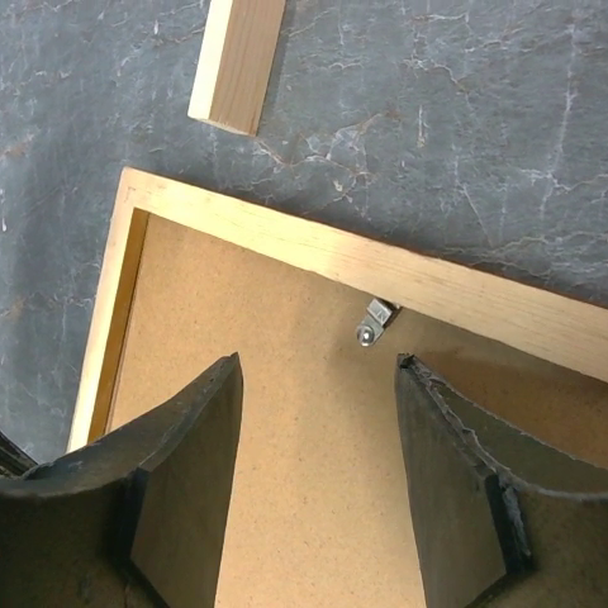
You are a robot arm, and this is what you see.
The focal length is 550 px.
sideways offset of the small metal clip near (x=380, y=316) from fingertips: right: 0.7 inches
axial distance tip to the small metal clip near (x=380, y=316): 0.7 inches
